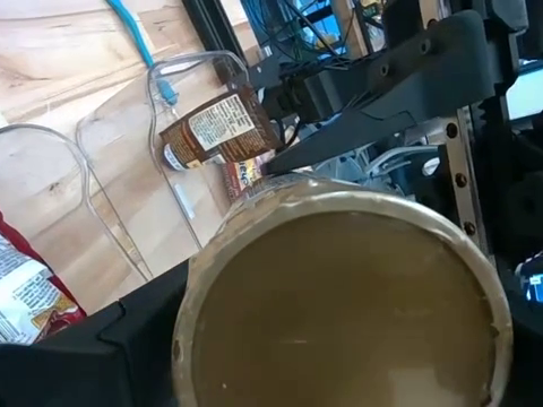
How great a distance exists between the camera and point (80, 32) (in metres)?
0.361

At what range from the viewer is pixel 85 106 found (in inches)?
13.71

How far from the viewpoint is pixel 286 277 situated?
0.068 metres

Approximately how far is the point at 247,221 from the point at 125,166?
338 millimetres

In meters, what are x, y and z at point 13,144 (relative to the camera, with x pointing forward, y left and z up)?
(0.285, 0.199, 0.046)

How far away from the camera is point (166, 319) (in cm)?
7.2

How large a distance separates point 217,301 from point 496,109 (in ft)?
0.418

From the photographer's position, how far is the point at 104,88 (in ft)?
1.221

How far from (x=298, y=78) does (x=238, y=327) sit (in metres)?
0.486

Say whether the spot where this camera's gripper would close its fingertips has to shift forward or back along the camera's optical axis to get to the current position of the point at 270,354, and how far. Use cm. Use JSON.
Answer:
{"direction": "back", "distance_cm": 3.9}

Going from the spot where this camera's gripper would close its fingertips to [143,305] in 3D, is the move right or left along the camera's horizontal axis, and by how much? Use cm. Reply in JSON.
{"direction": "left", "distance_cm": 3.8}

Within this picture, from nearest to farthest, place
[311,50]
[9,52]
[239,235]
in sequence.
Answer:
[239,235], [9,52], [311,50]

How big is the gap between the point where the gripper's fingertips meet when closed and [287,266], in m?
0.043

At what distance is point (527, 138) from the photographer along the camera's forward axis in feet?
0.435

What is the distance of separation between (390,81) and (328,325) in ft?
0.361

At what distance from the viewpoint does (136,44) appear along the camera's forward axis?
0.423 metres

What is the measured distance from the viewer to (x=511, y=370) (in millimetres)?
65

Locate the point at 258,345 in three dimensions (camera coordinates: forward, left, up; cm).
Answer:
(7.0, 0.2, -2.7)

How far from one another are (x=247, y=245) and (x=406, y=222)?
0.095 ft

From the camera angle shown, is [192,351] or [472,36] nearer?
[192,351]

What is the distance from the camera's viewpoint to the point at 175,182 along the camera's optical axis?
1.412ft

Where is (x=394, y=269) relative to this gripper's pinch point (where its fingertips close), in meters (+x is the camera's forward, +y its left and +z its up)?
(-0.041, -0.010, 0.008)

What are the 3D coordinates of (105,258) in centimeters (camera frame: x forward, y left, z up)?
(33.1, 14.9, -4.9)

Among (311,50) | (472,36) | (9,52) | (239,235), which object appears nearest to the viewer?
(239,235)

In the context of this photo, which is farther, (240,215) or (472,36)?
(472,36)

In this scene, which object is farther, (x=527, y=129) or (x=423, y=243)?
(x=527, y=129)

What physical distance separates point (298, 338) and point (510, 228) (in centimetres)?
11.2
